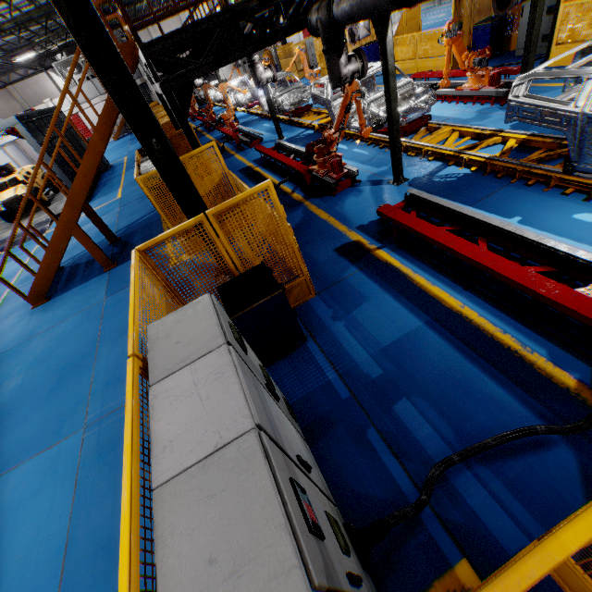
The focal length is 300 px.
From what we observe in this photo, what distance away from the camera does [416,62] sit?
550 inches

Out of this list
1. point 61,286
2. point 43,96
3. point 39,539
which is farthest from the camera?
point 43,96

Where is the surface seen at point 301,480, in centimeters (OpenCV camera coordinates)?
(3, 116, 186)

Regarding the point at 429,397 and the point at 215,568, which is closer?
the point at 215,568

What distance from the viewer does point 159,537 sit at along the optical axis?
135cm

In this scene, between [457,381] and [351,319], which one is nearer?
[457,381]

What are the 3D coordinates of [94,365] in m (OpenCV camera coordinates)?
(-4.10, 1.42, 6.03)

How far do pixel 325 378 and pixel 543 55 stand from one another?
45.1 feet

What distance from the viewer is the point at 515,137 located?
22.2ft

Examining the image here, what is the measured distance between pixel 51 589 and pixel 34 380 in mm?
4342

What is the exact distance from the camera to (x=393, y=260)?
5.45 meters

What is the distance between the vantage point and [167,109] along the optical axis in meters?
9.46

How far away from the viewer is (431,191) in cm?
665

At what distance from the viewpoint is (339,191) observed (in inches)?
313

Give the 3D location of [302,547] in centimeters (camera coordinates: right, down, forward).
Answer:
(3, 100, 118)

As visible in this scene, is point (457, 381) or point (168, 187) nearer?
point (457, 381)

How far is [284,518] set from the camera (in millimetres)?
1251

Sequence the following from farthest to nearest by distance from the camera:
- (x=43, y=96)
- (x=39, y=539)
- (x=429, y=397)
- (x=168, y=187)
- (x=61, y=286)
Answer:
(x=43, y=96) → (x=61, y=286) → (x=168, y=187) → (x=39, y=539) → (x=429, y=397)

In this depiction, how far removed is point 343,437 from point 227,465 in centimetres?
240

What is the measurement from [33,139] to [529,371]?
20828 mm

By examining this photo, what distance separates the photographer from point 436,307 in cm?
443

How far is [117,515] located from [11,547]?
1.56 m

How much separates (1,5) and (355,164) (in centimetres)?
2281
